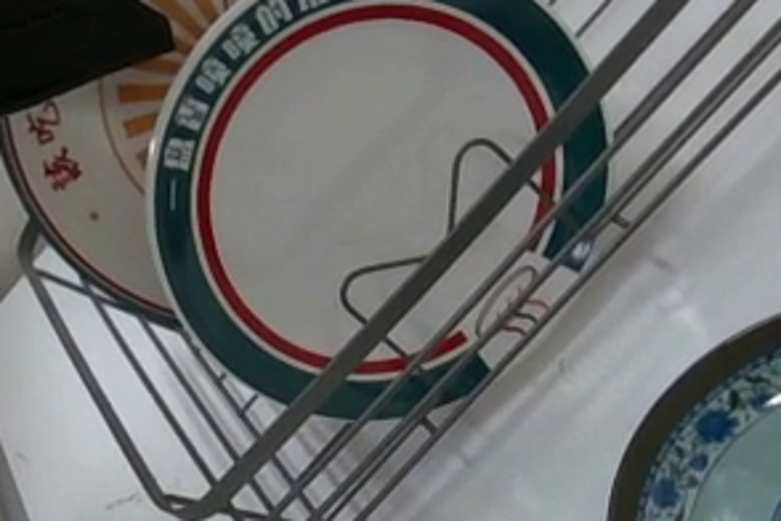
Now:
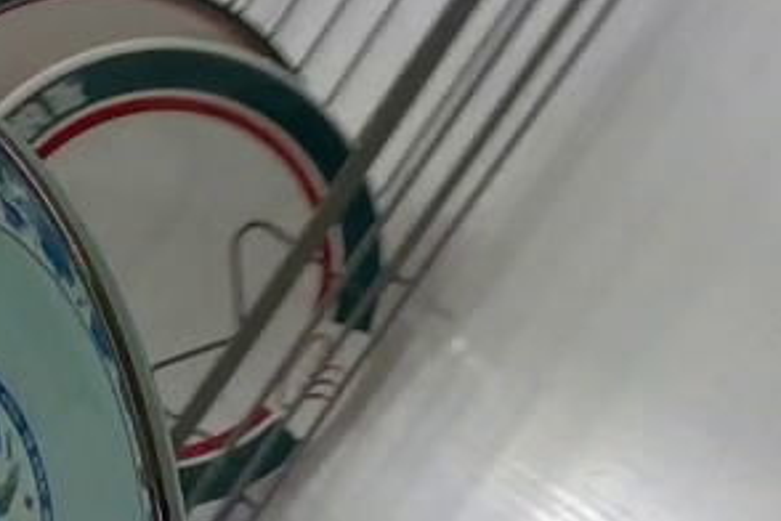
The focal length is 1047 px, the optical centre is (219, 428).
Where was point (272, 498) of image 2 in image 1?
[451, 426]
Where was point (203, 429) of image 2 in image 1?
[394, 343]
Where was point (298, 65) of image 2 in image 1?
[542, 8]
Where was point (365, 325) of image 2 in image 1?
[575, 263]
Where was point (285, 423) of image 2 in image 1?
[477, 352]
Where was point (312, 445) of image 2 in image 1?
[501, 379]
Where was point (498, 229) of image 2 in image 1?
[732, 182]
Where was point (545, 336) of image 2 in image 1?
[768, 292]
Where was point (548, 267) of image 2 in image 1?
out of view
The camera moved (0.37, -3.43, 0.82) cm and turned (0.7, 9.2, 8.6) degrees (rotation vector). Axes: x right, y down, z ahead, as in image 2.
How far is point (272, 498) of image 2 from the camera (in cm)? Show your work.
Same point in image 1: (451, 426)
Lens distortion: small
With the camera's turn undone = (451, 426) rotated by (-0.7, -9.2, -8.6) degrees = (278, 417)
Parallax in y = 417 − 498 = -81 px
Pixels from centre = 417 − 428 = -11 px
Depth = (focal length × move down − pixels from centre × move ahead) / parallax = (1047 × (-3.43) − (-11) × 0.82) / (-81) = (-3591.21 − (-9.02)) / (-81) = -3582.19 / (-81) = 44.2 cm
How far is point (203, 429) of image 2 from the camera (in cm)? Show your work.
Same point in image 1: (394, 343)
Lens distortion: small
With the camera's turn undone = (394, 343) rotated by (-0.7, -9.2, -8.6) degrees = (211, 344)
Parallax in y = 344 − 429 = -85 px
Pixels from centre = 344 − 428 = -84 px
Depth = (focal length × move down − pixels from centre × move ahead) / parallax = (1047 × (-3.43) − (-84) × 0.82) / (-85) = (-3591.21 − (-68.88)) / (-85) = -3522.33 / (-85) = 41.4 cm
